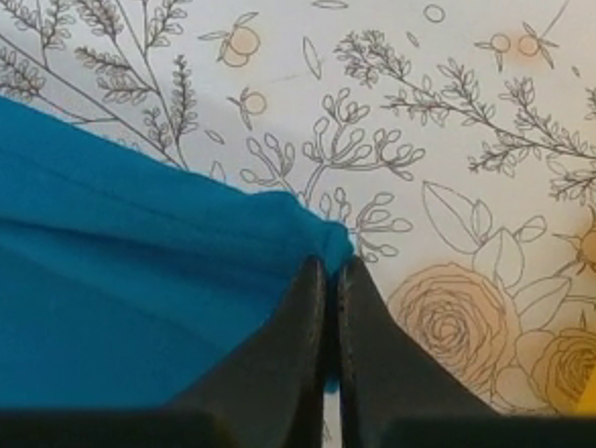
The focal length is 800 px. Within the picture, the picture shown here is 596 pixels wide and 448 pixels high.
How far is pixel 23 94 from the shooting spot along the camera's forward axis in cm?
24.4

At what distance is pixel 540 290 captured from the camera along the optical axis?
23.7 centimetres

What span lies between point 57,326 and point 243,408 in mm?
157

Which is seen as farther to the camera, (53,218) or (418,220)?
(418,220)

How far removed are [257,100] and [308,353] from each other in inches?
6.10

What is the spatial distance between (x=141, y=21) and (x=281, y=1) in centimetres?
4.4

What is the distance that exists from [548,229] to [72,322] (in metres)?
0.141

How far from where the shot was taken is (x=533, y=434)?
34mm

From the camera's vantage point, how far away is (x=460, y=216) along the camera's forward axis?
0.240 meters

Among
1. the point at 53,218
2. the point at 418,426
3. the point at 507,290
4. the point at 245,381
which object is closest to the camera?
the point at 418,426

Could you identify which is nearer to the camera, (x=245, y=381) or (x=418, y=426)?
(x=418, y=426)

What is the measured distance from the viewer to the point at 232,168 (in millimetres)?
241

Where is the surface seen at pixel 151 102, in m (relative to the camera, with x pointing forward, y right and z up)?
(0.244, -0.044, 0.037)

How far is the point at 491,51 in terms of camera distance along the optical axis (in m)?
0.247

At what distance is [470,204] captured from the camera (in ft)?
0.788

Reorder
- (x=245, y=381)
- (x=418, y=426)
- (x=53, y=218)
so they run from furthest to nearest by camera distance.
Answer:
(x=53, y=218), (x=245, y=381), (x=418, y=426)

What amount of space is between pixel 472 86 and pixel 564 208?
4.7cm

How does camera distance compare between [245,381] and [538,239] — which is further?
[538,239]

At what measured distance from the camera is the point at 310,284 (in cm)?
12.9

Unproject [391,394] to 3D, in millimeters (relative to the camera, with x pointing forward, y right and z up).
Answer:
(85, 10, -18)

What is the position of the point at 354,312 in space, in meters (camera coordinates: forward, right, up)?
(0.114, 0.008, -0.012)

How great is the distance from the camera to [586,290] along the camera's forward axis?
237mm

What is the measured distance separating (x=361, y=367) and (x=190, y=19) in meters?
0.178
